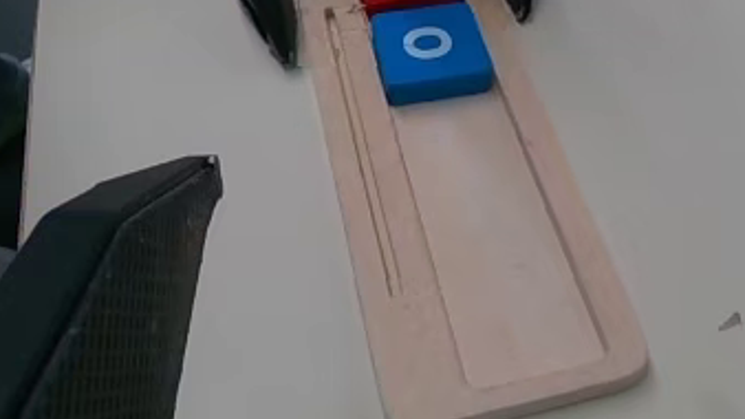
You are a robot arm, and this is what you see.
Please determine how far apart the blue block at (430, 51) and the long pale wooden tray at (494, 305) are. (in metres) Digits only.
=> 0.076
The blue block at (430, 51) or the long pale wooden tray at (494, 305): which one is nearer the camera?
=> long pale wooden tray
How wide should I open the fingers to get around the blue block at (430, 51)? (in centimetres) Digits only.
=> 3.0
